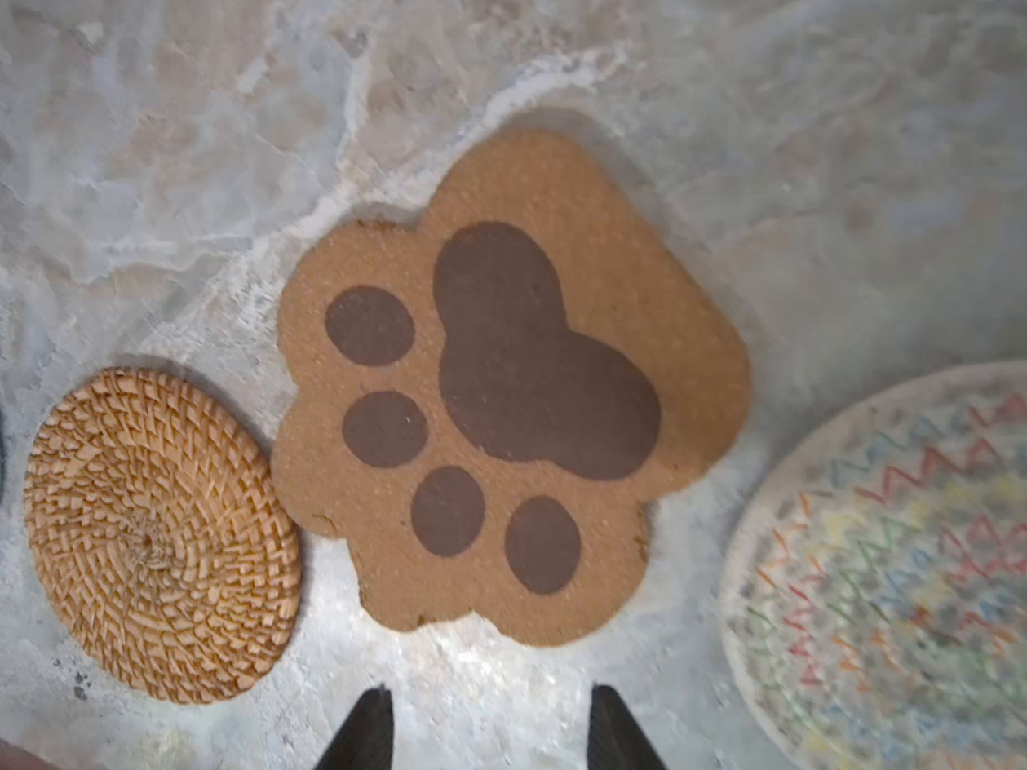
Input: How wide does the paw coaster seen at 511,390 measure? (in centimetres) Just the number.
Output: 11.7
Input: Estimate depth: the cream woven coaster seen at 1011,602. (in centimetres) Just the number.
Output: 12.4
